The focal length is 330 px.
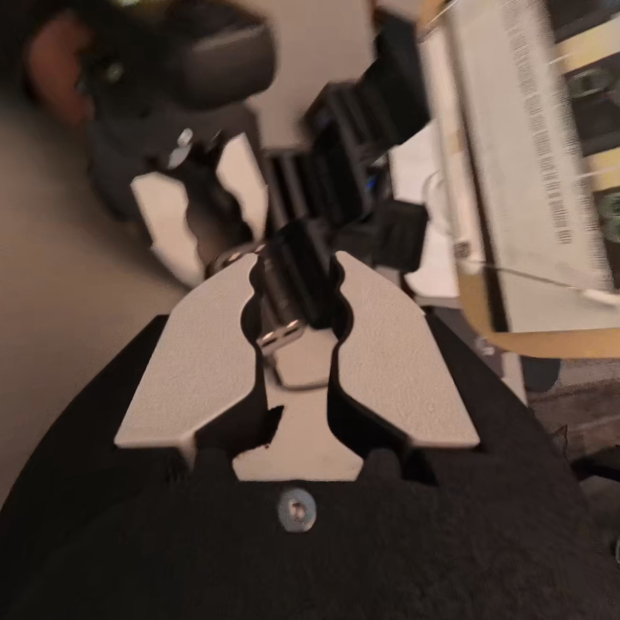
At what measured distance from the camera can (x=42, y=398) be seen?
0.670 feet

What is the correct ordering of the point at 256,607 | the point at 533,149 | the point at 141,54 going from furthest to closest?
the point at 533,149
the point at 141,54
the point at 256,607

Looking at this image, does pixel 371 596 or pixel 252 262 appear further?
pixel 252 262

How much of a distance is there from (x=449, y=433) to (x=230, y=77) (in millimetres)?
121

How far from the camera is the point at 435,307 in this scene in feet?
1.092

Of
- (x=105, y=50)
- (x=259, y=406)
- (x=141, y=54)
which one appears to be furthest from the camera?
(x=105, y=50)

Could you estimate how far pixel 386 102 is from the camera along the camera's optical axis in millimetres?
290

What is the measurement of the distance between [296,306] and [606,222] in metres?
0.201

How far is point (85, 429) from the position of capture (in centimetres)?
6.5

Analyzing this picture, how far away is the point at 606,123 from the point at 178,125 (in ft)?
0.867

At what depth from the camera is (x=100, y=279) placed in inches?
8.81

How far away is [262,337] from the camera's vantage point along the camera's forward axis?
0.714 ft

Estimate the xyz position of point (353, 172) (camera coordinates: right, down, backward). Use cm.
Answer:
(3.0, -9.9, -22.7)

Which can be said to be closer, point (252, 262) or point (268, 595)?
point (268, 595)

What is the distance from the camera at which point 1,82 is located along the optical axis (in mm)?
205

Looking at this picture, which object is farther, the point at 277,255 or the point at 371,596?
the point at 277,255

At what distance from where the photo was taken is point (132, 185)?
17.2 centimetres

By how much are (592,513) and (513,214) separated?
6.542ft

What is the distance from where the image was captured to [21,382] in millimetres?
200

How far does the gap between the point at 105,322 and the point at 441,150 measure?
277 mm

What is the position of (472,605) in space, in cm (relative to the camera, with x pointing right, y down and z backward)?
(2.0, 3.6, -4.6)

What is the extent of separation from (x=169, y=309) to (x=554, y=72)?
32.2 centimetres

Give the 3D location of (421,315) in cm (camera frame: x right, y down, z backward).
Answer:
(3.1, 0.1, -9.6)
